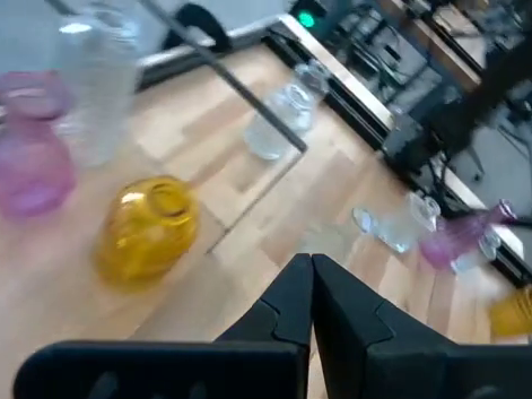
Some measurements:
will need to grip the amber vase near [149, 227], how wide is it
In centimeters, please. 5.7 cm
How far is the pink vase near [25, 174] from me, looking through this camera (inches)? 9.1 in
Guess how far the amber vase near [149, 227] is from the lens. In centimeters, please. 23.6 cm
